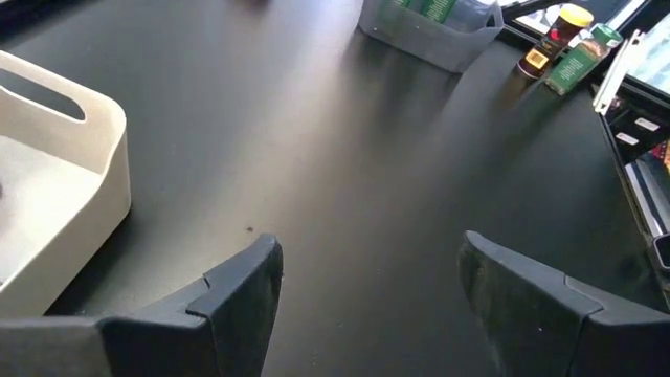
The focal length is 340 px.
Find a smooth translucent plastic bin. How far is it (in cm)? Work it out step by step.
Position in the image: (447, 47)
Edge pixels: (368, 34), (493, 39)
Size in the image = sqrt((493 - 368)^2 + (39 - 34)^2) = 125 px
Actual size: about 17.7 cm
Depth = focal length * actual size / size in the image = 340 * 17.7 / 125 = 48.1 cm
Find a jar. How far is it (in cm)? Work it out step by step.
Position in the image: (592, 50)
Edge pixels: (573, 49), (592, 68)
Size in the image = sqrt((592 - 573)^2 + (68 - 49)^2) = 27 px
Actual size: about 4.4 cm
Depth = focal length * actual size / size in the image = 340 * 4.4 / 27 = 55.4 cm
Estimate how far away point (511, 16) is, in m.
0.64
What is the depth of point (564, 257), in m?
0.36
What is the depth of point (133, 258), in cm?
23.6
